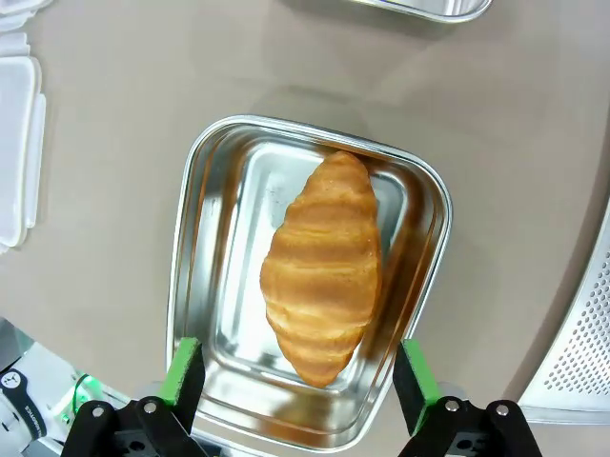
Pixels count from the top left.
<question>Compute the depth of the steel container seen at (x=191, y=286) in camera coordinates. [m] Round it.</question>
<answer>0.19 m.</answer>
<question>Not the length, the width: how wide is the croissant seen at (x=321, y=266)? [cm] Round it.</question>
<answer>7 cm.</answer>
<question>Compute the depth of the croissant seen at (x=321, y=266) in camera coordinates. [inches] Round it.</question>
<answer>7 in.</answer>
